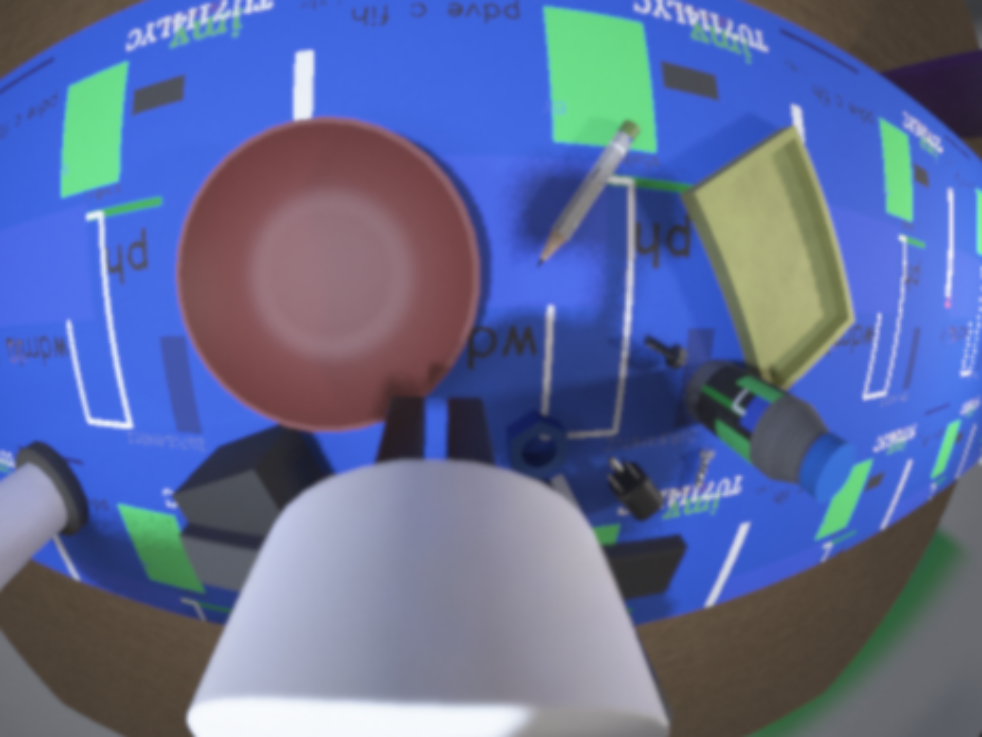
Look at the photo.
### my fingertips and the nut @ [540, 458], less than 6 centimetres apart? Reply YES or NO.
NO.

### Aligning with the pencil @ [591, 187]. Lateral correction? Vertical correction? Answer in a sentence.
Shift 7.8 centimetres right and 9.1 centimetres up.

### What's nearer the fingertips, the bolt @ [669, 354] or the bowl @ [326, 274]? Answer in a sentence.
That's the bowl.

### What's the sideways correction so the jaws line up with the charger @ [633, 490]? Tell me briefly.
Roughly 11.5 centimetres right for the charger @ [633, 490].

### Between the bolt @ [703, 464] and pixel [28, 392], which sits closer to the tool tip? Answer in a sentence.
That would be the bolt @ [703, 464].

